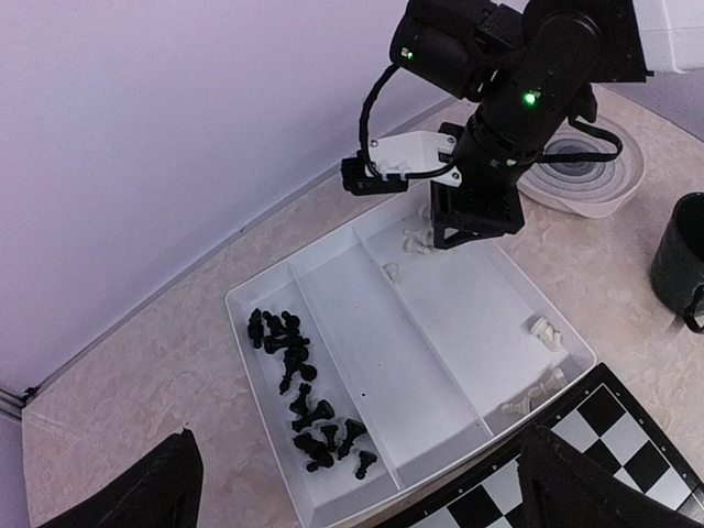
What's the depth of the spot at pixel (56, 140) in this frame in cm? A rough figure will do. Number only.

34

Say how far the spot at pixel (128, 317) is from the spot at pixel (239, 85). (Unit: cm) A rough figure will do. Number only.

37

Distance of the spot at pixel (485, 345) from camera < 80 cm?

yes

Find the distance between the spot at pixel (485, 345) and the spot at pixel (146, 279). (Unit: cm) A rough figure will do. Number only.

47

How far is the spot at pixel (146, 279) from where the picture was taken in cm? A rough figure will do. Number only.

52

